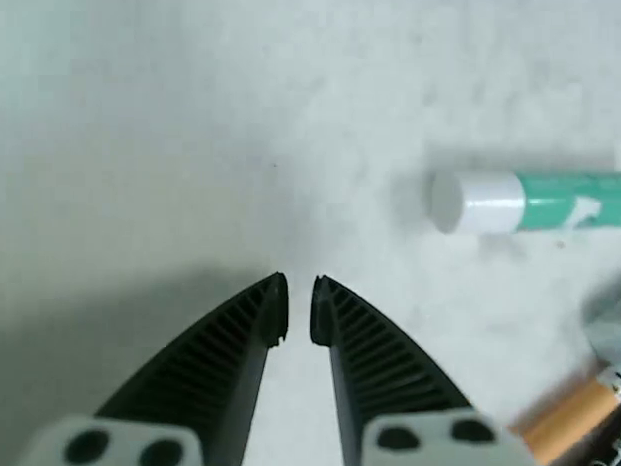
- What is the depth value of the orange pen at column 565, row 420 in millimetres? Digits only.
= 165
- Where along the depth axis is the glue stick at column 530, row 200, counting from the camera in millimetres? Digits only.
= 150
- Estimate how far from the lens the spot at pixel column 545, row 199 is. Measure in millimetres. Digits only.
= 151
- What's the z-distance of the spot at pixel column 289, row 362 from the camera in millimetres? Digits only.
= 150
